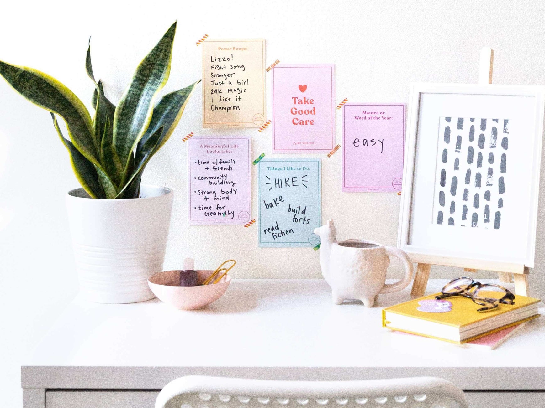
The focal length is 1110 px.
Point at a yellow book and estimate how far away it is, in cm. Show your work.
Pixel: (457, 317)
Edge pixels: (382, 321), (537, 313)
Apparent size = sqrt((537 - 382)^2 + (321 - 313)^2) = 155 px
Physical size ≈ 21.9 cm
Depth = focal length * physical size / apparent size = 1110 * 21.9 / 155 = 156.8 cm
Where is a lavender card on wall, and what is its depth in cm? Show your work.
Pixel: (219, 181)
Edge pixels: (219, 138), (219, 223)
Apparent size = 223 - 138 = 85 px
Physical size ≈ 14.3 cm
Depth = focal length * physical size / apparent size = 1110 * 14.3 / 85 = 186.7 cm
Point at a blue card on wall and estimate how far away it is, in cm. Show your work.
Pixel: (288, 203)
Edge pixels: (286, 247), (291, 160)
Apparent size = sqrt((291 - 286)^2 + (247 - 160)^2) = 87 px
Physical size ≈ 14.7 cm
Depth = focal length * physical size / apparent size = 1110 * 14.7 / 87 = 187.6 cm
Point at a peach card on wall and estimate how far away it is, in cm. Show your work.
Pixel: (304, 108)
Edge pixels: (302, 152), (304, 64)
Apparent size = sqrt((304 - 302)^2 + (152 - 64)^2) = 88 px
Physical size ≈ 14.6 cm
Depth = focal length * physical size / apparent size = 1110 * 14.6 / 88 = 184.2 cm
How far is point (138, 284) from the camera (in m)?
1.709
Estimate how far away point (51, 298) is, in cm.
188.9
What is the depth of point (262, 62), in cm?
185.2
